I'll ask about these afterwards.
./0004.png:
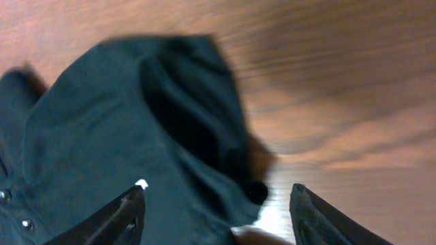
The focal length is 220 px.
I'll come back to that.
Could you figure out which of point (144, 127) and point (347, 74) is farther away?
Point (144, 127).
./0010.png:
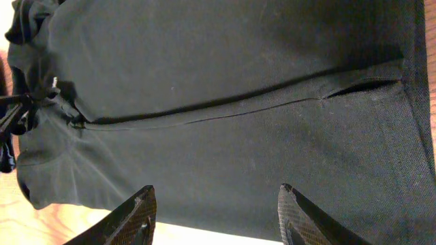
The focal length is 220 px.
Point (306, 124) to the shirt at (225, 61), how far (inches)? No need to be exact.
4 inches.
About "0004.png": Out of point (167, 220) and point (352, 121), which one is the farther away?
Point (167, 220).
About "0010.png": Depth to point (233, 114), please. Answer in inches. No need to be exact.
8 inches.
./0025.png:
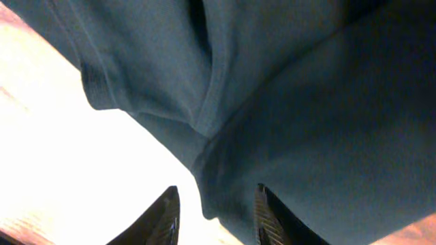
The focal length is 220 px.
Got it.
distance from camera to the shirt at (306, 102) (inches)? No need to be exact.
6 inches.
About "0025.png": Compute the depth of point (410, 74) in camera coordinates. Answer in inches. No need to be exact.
5 inches.
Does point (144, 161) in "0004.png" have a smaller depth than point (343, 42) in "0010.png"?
Nope.
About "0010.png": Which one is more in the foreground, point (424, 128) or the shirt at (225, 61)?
Point (424, 128).
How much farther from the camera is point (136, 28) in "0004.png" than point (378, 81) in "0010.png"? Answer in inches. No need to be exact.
2 inches.
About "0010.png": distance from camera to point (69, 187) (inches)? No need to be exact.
15 inches.
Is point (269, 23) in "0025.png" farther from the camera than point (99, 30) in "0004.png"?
Nope.
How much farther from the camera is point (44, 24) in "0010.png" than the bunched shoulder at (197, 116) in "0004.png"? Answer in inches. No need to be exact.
6 inches.
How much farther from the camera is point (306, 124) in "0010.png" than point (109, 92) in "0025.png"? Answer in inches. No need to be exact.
1 inch.
